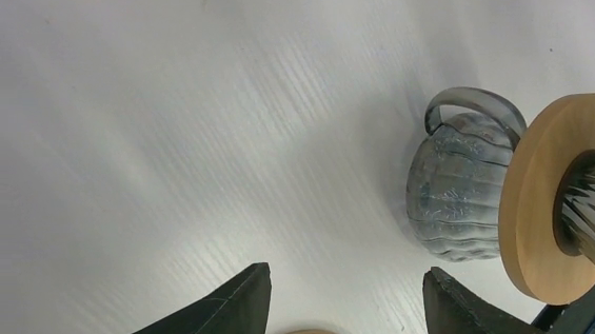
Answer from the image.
Operator: To grab the wooden disc near (579, 123), do I steer left or right?
Robot: Right
Operator: In the direction the gripper is pointing, how far off is the wooden disc near (579, 123)? Round it.
Robot: 10 centimetres
